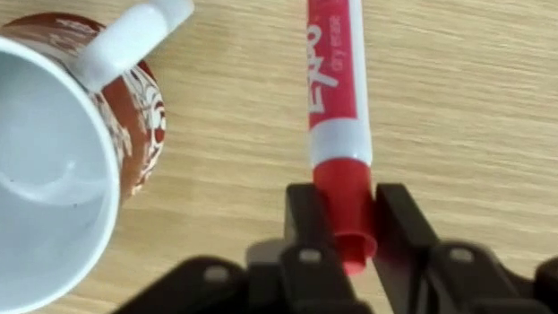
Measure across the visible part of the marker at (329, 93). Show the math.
True size ≈ 1.5 cm
Edge pixels: (309, 95), (366, 92)
Size in pixels = sqrt((366 - 309)^2 + (95 - 92)^2) = 57 px
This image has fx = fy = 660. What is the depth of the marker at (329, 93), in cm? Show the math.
Distance = focal length * true size / size in pixels = 660 * 1.5 / 57 = 17.4 cm
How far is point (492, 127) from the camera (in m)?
0.273
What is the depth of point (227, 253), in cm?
29.8
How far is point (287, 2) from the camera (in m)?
0.265
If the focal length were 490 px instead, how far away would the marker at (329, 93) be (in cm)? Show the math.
Distance = focal length * true size / size in pixels = 490 * 1.5 / 57 = 12.9 cm
